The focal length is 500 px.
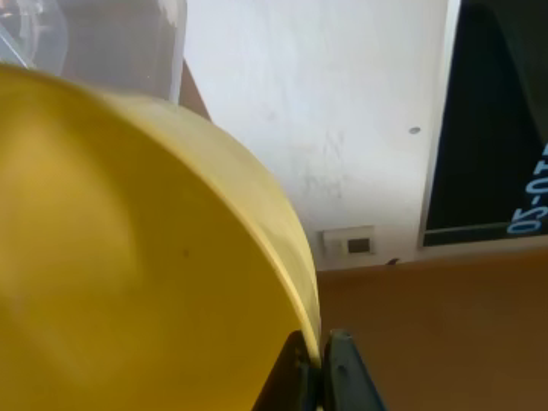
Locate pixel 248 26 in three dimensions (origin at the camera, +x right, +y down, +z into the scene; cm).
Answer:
(-3.2, -23.7, 64.9)

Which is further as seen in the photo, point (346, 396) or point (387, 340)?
point (387, 340)

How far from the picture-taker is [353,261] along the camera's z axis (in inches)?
51.11

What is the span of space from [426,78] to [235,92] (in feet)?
0.96

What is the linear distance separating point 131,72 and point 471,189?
31.81 inches

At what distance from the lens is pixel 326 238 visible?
3.900 ft

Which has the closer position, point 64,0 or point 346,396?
point 346,396

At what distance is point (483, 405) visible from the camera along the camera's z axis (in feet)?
3.30

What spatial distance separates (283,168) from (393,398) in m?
0.55

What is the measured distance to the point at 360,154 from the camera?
0.90 meters

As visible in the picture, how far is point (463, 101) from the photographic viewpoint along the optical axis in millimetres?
748

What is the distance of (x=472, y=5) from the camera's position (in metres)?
0.60

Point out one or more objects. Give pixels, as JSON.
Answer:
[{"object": "bowl", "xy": [35, 256]}]

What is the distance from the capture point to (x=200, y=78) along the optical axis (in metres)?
0.73

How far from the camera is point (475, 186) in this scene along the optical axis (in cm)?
96.3

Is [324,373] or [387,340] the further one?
[387,340]

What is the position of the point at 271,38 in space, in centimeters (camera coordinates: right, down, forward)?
(-0.2, -22.7, 66.6)

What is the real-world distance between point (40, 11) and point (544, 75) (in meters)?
0.66
